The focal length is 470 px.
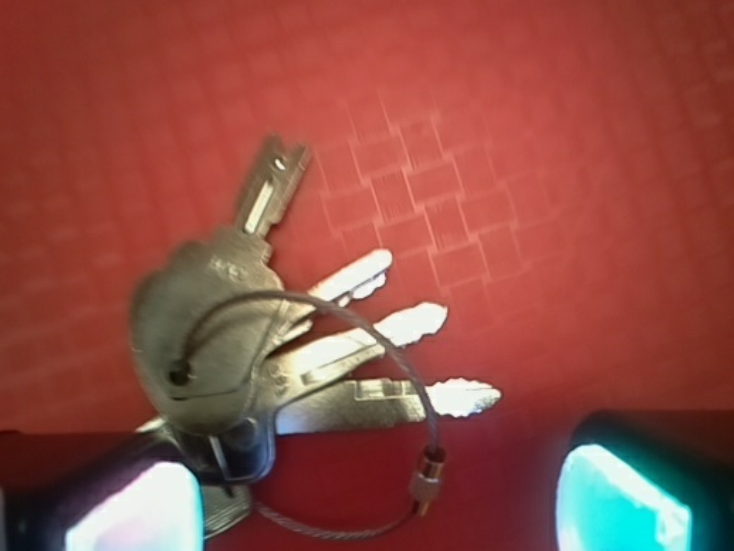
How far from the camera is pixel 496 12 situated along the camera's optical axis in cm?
9.8

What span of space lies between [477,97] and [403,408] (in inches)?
2.55

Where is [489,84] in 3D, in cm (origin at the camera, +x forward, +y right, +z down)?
(9.7, 2.5, -4.0)

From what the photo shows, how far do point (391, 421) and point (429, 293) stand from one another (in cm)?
2.6

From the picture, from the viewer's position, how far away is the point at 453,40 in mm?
98

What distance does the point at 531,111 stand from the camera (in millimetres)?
97

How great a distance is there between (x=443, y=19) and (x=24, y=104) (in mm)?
93

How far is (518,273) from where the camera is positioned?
0.095 meters

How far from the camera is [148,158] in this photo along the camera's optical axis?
97 millimetres

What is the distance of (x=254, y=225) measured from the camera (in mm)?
93

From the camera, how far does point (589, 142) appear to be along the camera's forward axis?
0.096m

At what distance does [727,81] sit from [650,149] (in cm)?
2.5

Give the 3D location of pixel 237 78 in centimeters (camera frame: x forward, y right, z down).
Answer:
(9.8, -2.7, -4.1)

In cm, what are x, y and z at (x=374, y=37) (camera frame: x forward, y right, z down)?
(9.8, 0.2, -5.0)

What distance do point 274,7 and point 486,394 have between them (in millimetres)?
92

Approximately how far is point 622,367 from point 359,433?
0.180 ft

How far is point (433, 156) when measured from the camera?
0.316 feet

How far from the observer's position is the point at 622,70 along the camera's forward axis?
0.097 metres
